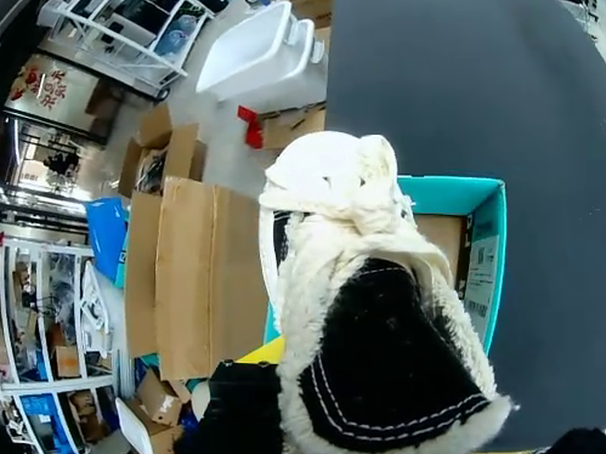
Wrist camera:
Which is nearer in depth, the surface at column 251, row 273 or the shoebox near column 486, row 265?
The nearer one is the shoebox near column 486, row 265.

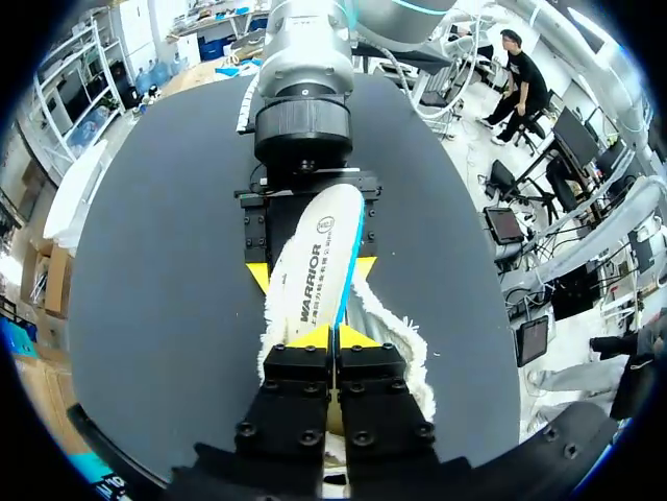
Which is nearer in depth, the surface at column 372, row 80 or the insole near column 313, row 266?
The nearer one is the insole near column 313, row 266.

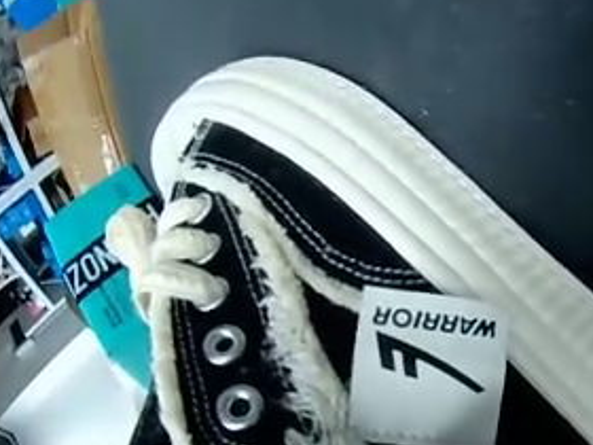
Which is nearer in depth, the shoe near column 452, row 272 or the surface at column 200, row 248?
The nearer one is the shoe near column 452, row 272.

